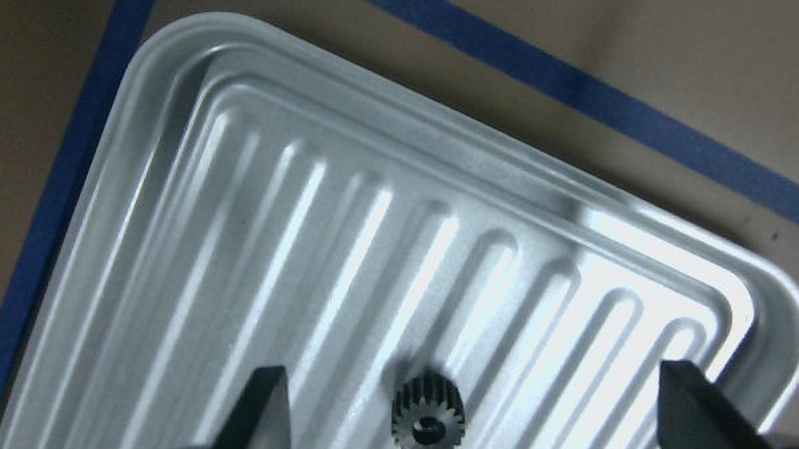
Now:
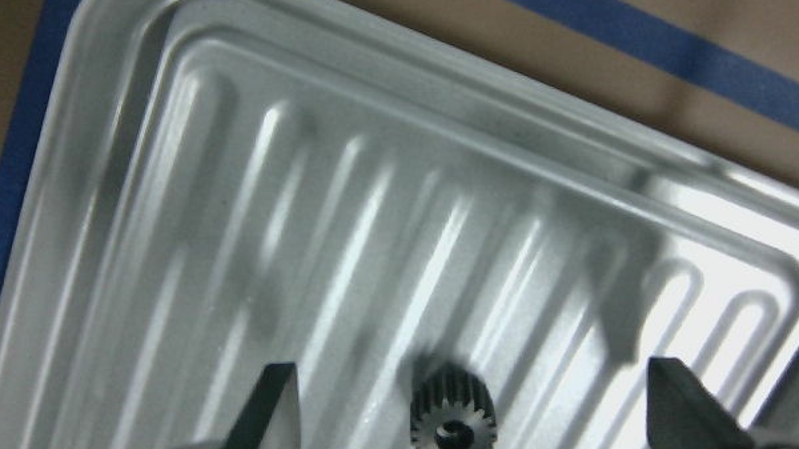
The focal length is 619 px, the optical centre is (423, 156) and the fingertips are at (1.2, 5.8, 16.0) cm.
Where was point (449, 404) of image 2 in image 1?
[425, 402]
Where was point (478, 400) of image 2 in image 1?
[451, 400]
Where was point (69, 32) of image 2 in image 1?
[122, 74]
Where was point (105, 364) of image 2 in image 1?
[128, 356]
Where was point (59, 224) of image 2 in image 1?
[100, 232]
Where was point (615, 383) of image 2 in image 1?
[567, 391]
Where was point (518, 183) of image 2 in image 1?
[493, 217]
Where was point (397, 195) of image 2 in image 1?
[391, 222]
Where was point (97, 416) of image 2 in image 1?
[117, 401]
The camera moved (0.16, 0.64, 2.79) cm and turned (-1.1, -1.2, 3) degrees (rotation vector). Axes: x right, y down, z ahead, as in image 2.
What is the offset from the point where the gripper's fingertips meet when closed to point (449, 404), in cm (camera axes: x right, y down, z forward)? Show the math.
Same point in image 1: (425, 402)
Lens distortion: small
Corrected for the turn = (425, 402) rotated by (1.1, 1.2, -3) degrees = (450, 388)
Parallax in y = 388 − 404 = -16 px
Pixels from centre = 388 − 156 = 232 px
Depth = (focal length × move down − pixels from centre × move ahead) / parallax = (619 × 0.64 − 232 × 2.79) / (-16) = (396.16 − 647.28) / (-16) = -251.12 / (-16) = 15.7 cm
Right of the camera = (x − centre x) × depth / focal length = (449 − 423) × 15.7 / 619 = 0.7 cm
Down from the camera = (y − centre y) × depth / focal length = (404 − 156) × 15.7 / 619 = 6.3 cm
Offset = (right, down, depth) − fingertips = (0.7, 6.3, 15.7) − (1.2, 5.8, 16.0) = (-0.5, 0.5, -0.3) cm
Between the fingers? yes
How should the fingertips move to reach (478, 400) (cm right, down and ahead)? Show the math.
Same point in image 1: (451, 400)
Lens distortion: small, but the shift is too small to rely on once the turn is undone
Estimated depth ≈ 15.0 cm
Right of the camera = (x − centre x) × depth / focal length = (478 − 423) × 15.0 / 619 = 1.3 cm
Down from the camera = (y − centre y) × depth / focal length = (400 − 156) × 15.0 / 619 = 5.9 cm
Offset = (right, down, depth) − fingertips = (1.3, 5.9, 15.0) − (1.2, 5.8, 16.0) = (0.1, 0.1, -1.0) cm
Between the fingers? yes
